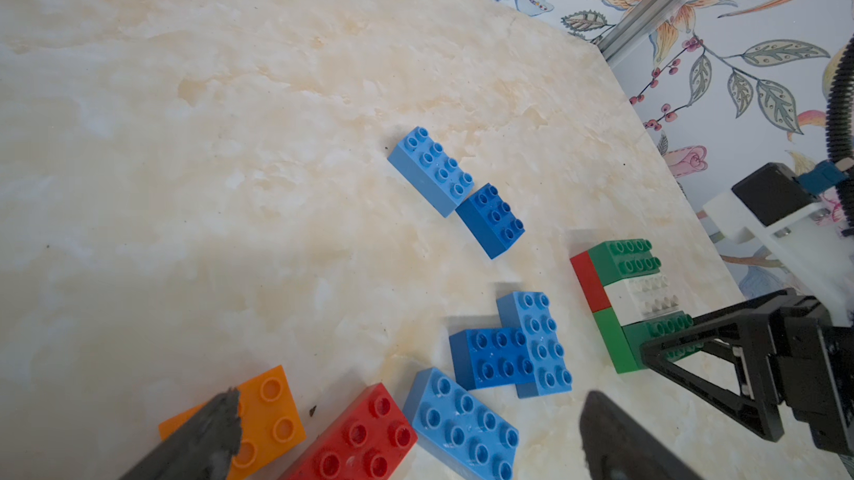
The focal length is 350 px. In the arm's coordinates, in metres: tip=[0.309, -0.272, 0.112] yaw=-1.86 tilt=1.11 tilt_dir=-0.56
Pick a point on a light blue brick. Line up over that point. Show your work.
Light blue brick: pixel (459, 433)
Where the gripper would land: (321, 432)
Error right in the image ≈ 0.071 m
Error up in the image ≈ 0.001 m
Image right, in the arm's axes = (cos(yaw), sin(yaw)) = (cos(-1.86), sin(-1.86)) = (-0.285, -0.958)
Image up, in the arm's axes = (-sin(yaw), cos(yaw)) = (0.958, -0.285)
Move = error right * image right + error up * image up = 0.071 * (-0.285, -0.958) + 0.001 * (0.958, -0.285) = (-0.019, -0.068) m
Target = tip + move = (0.309, -0.272) + (-0.019, -0.068) = (0.290, -0.340) m
Length of the move = sqrt((-0.019)^2 + (-0.068)^2) = 0.071 m
Lined up already (within 0.02 m)? 0.071 >= 0.02, so no
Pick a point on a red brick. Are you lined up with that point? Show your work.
Red brick: pixel (343, 456)
Where the gripper would land: (321, 432)
Error right in the image ≈ 0.010 m
Error up in the image ≈ -0.009 m
Image right, in the arm's axes = (cos(yaw), sin(yaw)) = (cos(-1.86), sin(-1.86)) = (-0.285, -0.958)
Image up, in the arm's axes = (-sin(yaw), cos(yaw)) = (0.958, -0.285)
Move = error right * image right + error up * image up = 0.010 * (-0.285, -0.958) + (-0.009) * (0.958, -0.285) = (-0.011, -0.007) m
Target = tip + move = (0.309, -0.272) + (-0.011, -0.007) = (0.298, -0.279) m
Length of the move = sqrt((-0.011)^2 + (-0.007)^2) = 0.013 m
Lined up (within 0.02 m)? 0.013 < 0.02, so yes
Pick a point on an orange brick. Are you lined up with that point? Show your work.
Orange brick: pixel (268, 419)
Where the gripper would land: (321, 432)
Error right in the image ≈ -0.024 m
Error up in the image ≈ 0.003 m
Image right, in the arm's axes = (cos(yaw), sin(yaw)) = (cos(-1.86), sin(-1.86)) = (-0.285, -0.958)
Image up, in the arm's axes = (-sin(yaw), cos(yaw)) = (0.958, -0.285)
Move = error right * image right + error up * image up = -0.024 * (-0.285, -0.958) + 0.003 * (0.958, -0.285) = (0.010, 0.022) m
Target = tip + move = (0.309, -0.272) + (0.010, 0.022) = (0.319, -0.250) m
Length of the move = sqrt(0.010^2 + 0.022^2) = 0.024 m
Lined up (within 0.02 m)? 0.024 >= 0.02, so no
